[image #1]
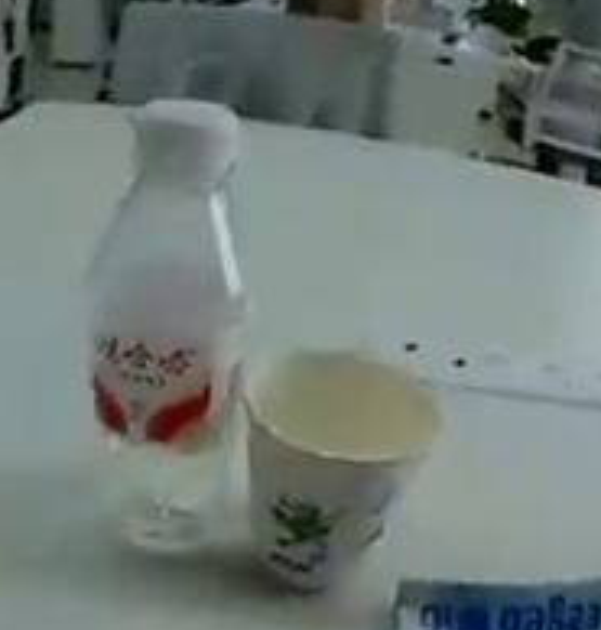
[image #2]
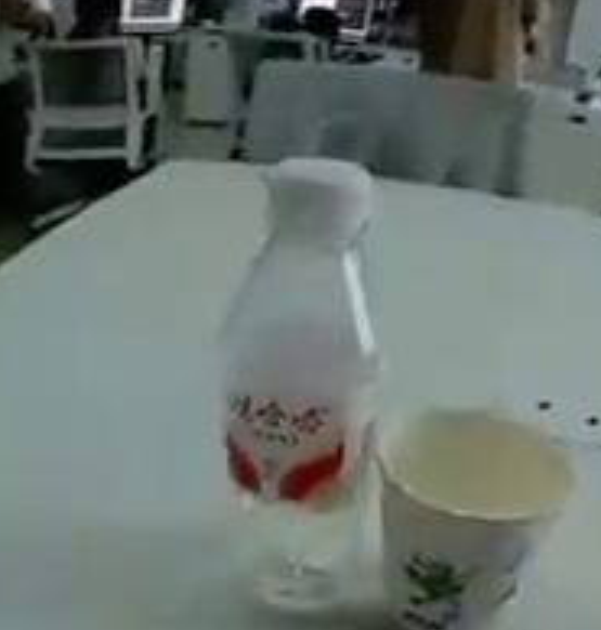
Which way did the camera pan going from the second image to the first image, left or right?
right
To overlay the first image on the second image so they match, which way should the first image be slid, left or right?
right
